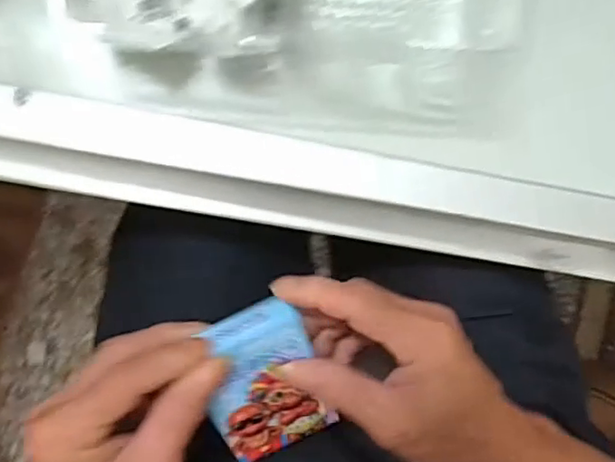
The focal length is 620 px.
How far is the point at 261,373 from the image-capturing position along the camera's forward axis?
0.329m

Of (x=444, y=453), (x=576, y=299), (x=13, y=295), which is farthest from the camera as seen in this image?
(x=576, y=299)

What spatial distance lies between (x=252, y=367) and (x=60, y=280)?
0.745 metres

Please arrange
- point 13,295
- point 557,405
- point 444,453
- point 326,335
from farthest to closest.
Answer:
point 13,295, point 557,405, point 326,335, point 444,453

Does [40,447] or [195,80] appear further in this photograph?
[195,80]

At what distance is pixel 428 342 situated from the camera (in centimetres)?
30.8

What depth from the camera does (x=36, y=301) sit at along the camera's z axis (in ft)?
3.140

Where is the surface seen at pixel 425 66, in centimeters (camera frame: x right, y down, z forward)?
(6.2, -8.7, 33.7)

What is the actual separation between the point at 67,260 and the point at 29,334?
0.433ft

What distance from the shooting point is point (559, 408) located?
16.50 inches

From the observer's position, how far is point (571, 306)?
1.064 meters

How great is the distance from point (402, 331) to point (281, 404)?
0.087 m

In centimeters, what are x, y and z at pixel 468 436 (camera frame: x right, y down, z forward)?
(8.1, 10.4, 30.9)

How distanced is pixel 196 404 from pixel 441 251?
0.186m

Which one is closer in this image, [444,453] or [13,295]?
[444,453]

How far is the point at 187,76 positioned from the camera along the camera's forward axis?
0.335 m

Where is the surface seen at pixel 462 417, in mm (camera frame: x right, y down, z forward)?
(78, 94, 308)

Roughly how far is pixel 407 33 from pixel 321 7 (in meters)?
0.047

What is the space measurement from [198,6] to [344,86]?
8.4 cm

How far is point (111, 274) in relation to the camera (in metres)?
0.492

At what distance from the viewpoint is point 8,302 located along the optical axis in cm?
92.4

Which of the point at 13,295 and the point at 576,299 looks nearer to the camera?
the point at 13,295

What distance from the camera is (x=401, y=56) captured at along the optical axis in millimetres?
333
